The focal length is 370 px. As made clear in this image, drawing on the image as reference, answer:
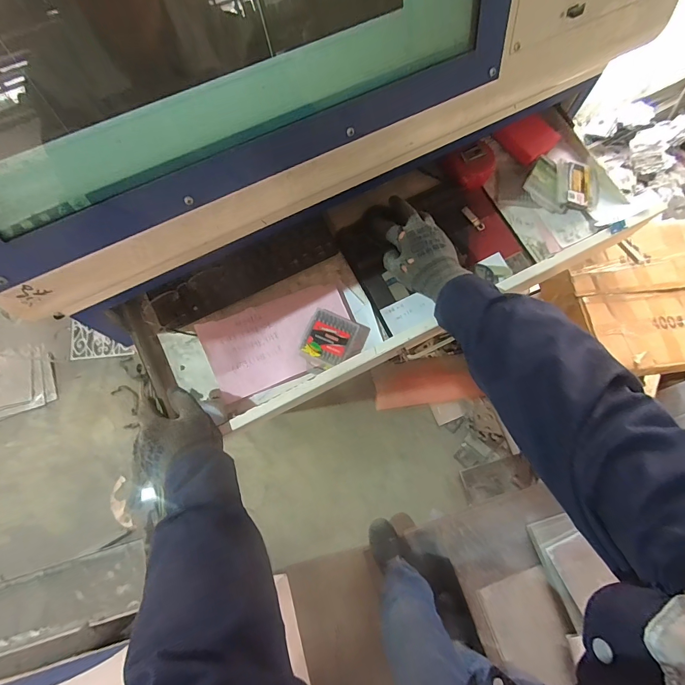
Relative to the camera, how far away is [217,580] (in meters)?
0.325

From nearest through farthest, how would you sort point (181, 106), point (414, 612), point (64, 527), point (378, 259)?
point (181, 106)
point (378, 259)
point (414, 612)
point (64, 527)

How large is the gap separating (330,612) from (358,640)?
12.3cm

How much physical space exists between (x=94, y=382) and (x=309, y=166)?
65.11 inches

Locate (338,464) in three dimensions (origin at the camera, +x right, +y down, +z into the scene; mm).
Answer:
(-15, 494, 1495)

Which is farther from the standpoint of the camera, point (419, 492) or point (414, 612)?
point (419, 492)

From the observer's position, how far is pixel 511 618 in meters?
1.136

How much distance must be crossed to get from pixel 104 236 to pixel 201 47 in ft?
1.882

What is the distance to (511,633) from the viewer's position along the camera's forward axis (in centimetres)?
111.9

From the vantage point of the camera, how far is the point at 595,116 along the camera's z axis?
189.6cm

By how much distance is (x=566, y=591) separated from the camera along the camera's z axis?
3.711 ft

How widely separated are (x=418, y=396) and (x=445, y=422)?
0.495 feet

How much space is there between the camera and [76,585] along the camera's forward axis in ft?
3.427

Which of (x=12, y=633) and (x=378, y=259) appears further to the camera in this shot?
(x=12, y=633)

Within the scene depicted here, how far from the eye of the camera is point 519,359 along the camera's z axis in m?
0.396

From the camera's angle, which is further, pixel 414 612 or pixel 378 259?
pixel 414 612

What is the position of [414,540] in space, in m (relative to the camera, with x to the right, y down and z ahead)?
(0.254, 0.695, 1.298)

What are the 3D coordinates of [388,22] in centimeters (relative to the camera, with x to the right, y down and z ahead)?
(4.1, -28.6, 33.1)

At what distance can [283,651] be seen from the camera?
339 mm

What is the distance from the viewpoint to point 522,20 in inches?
14.99

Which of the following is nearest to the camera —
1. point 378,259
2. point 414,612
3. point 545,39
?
point 545,39

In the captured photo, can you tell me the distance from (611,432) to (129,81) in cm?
89.5

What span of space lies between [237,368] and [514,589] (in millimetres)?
1190
